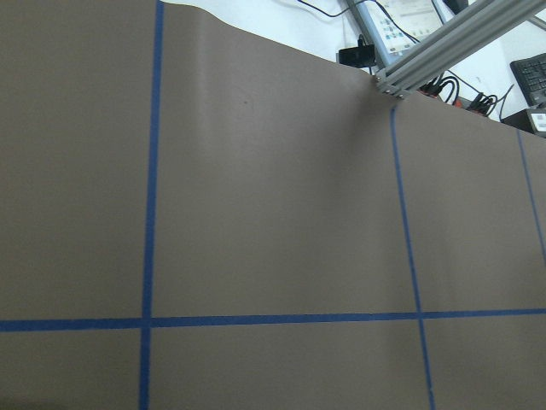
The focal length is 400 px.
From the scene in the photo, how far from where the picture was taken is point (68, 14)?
0.448 m

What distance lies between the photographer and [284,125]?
0.562 metres

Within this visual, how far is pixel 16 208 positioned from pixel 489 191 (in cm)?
77.4

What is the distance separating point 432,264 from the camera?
639 millimetres

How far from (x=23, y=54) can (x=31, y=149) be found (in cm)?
10.7

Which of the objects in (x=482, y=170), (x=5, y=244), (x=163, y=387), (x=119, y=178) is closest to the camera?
(x=5, y=244)

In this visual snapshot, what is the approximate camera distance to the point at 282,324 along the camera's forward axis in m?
0.482

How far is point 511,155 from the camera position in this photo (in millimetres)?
850

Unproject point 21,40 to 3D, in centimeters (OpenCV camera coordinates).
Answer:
(-26.5, -17.6, 41.6)

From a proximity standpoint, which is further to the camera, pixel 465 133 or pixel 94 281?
pixel 465 133

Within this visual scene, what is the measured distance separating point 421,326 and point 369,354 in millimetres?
109

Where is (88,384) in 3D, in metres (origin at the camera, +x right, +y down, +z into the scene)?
(-0.172, 0.165, 0.368)

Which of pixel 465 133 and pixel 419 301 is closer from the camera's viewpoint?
pixel 419 301

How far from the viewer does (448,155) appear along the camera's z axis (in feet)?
2.414

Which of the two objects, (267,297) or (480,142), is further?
(480,142)

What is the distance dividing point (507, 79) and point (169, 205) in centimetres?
111.9

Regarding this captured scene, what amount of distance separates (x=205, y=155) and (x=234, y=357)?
0.239 m

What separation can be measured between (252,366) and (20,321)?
0.237 m

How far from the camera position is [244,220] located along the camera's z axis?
0.492 metres

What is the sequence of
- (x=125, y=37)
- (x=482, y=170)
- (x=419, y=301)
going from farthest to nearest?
(x=482, y=170) → (x=419, y=301) → (x=125, y=37)

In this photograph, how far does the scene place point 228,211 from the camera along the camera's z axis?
0.484 meters

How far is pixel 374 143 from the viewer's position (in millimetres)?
645

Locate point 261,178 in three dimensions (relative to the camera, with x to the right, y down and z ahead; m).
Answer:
(-0.016, -0.038, 0.520)
